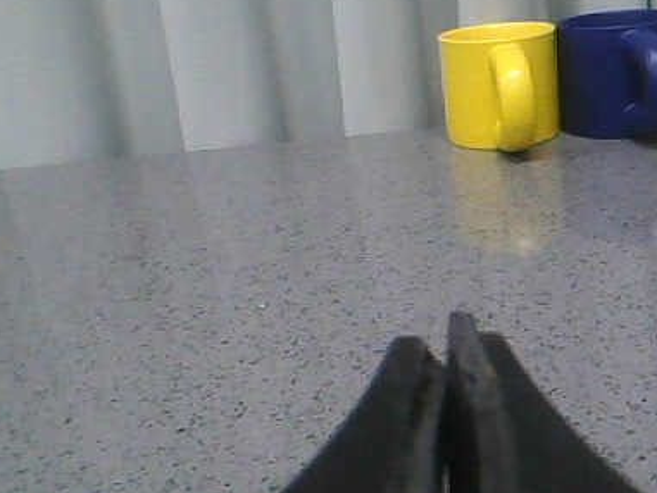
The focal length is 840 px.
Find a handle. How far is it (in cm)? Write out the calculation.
Location: (507, 59)
Opposite edges: (509, 43), (518, 150)
Size in pixels = √((518 − 509)² + (150 − 43)²) = 107 px
True size ≈ 7.4 cm
Distance = focal length × true size ÷ size in pixels = 840 × 7.4 ÷ 107 = 58.1 cm
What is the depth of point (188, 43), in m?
0.686
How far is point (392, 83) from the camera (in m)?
0.699
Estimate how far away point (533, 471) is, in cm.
8.0
